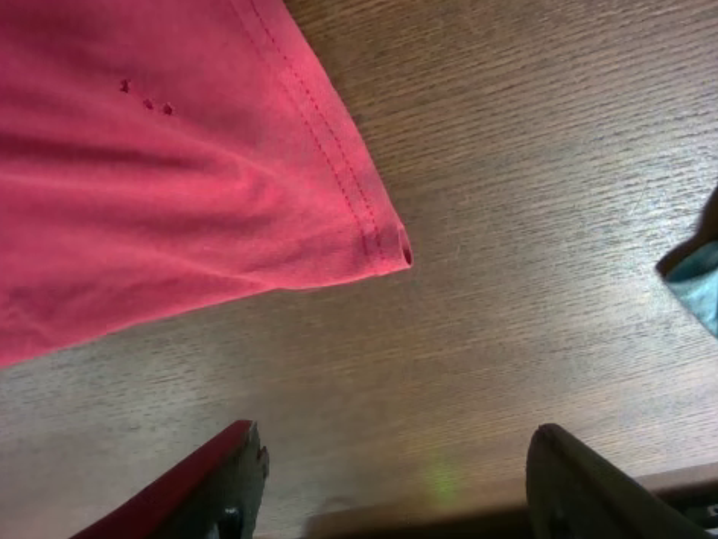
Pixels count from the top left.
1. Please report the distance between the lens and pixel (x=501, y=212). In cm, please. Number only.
18.4
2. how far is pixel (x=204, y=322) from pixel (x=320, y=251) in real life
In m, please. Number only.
0.067
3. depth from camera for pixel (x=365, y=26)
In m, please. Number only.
0.157
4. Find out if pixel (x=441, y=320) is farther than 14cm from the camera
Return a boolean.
True
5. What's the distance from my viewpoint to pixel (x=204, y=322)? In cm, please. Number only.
22.3
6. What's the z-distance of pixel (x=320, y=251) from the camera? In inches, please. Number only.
7.6
